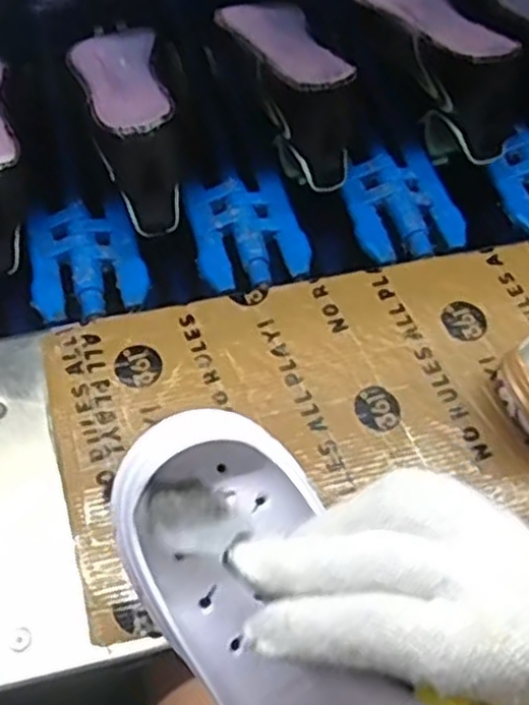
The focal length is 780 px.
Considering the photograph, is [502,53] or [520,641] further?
[502,53]

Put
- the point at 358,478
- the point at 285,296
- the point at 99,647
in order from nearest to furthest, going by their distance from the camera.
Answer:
the point at 99,647, the point at 358,478, the point at 285,296

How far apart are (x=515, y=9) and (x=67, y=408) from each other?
0.57m

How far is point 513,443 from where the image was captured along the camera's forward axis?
552 mm

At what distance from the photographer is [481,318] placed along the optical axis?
59.9 cm

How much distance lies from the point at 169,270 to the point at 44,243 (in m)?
0.11

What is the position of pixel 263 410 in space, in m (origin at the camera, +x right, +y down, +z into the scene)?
(-0.001, 0.040, 0.547)

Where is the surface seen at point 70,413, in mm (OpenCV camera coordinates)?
(-133, 42, 530)

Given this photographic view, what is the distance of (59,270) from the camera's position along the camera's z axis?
640mm

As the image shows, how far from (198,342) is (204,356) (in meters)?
0.01

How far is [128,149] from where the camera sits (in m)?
0.58

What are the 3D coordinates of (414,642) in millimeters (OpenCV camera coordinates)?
(46, 90, 249)

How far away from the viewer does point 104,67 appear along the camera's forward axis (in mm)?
654

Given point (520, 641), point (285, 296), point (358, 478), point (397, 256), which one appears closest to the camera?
point (520, 641)

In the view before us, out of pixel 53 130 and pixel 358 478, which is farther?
pixel 53 130

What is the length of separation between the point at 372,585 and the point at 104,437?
0.982 ft

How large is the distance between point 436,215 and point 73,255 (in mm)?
317

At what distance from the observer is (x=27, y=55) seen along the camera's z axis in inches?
29.39

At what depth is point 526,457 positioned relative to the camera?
1.799 ft

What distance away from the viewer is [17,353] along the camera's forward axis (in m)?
0.55

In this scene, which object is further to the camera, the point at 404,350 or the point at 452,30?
the point at 452,30

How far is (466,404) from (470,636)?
328 millimetres

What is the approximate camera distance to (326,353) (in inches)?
22.56
